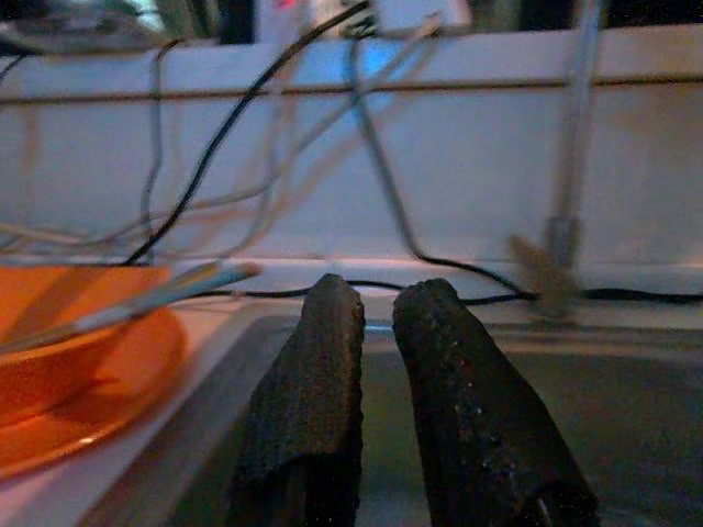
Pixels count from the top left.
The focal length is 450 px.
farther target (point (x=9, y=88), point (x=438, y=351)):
Point (x=9, y=88)
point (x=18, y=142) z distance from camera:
44 centimeters
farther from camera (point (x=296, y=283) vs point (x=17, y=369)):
Point (x=296, y=283)
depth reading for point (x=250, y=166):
41 centimeters
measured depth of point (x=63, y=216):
46 centimeters
